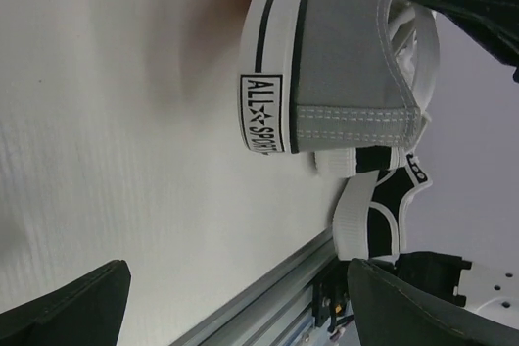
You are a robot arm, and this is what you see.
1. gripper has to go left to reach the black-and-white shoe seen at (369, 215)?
No.
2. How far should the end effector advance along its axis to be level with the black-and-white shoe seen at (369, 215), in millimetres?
Roughly 215 mm.
